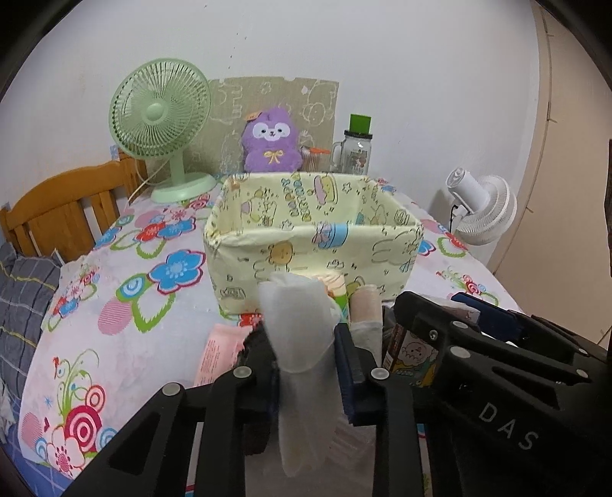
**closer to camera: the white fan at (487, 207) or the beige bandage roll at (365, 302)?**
The beige bandage roll.

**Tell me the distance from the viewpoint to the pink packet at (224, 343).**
194 mm.

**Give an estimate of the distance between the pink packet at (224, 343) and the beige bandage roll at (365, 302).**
131 mm.

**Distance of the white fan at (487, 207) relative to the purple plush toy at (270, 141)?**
715 mm.

